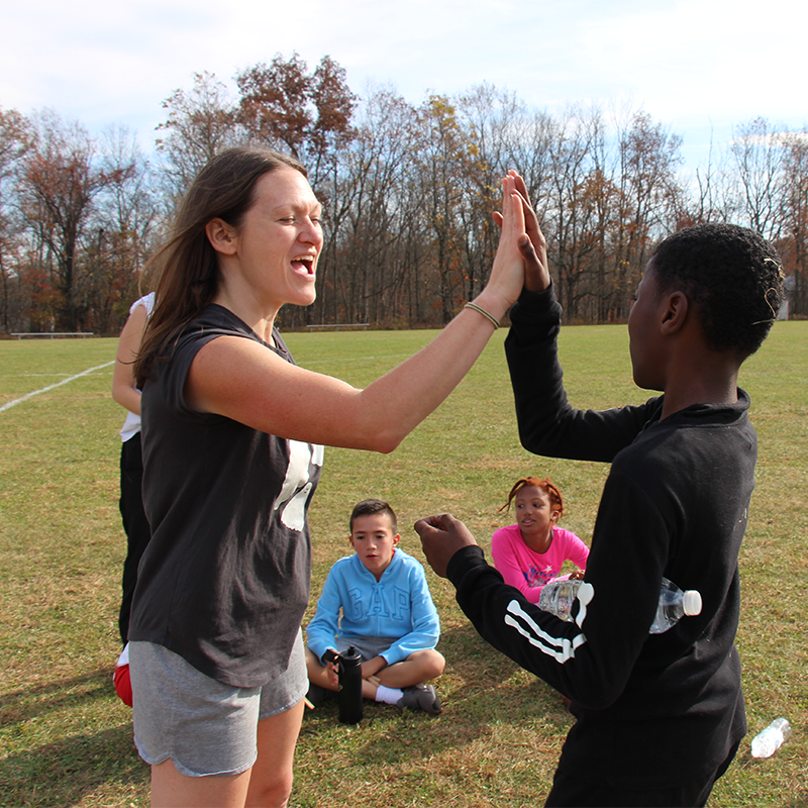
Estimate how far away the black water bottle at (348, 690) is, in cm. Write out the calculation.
Edge pixels: (350, 646), (351, 724)
Actual span ≈ 36.1 cm
Span in pixels = √((351 - 350)² + (724 - 646)²) = 78 px
Focal length ≈ 710 px
Distance = focal length × actual span / span in pixels = 710 × 36.1 / 78 = 328.6 cm
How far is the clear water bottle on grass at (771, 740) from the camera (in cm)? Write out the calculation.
Edge pixels: (787, 720), (753, 757)
Actual span ≈ 21.5 cm
Span in pixels = √((787 - 753)² + (757 - 720)²) = 50 px
Distance = focal length × actual span / span in pixels = 710 × 21.5 / 50 = 305.3 cm
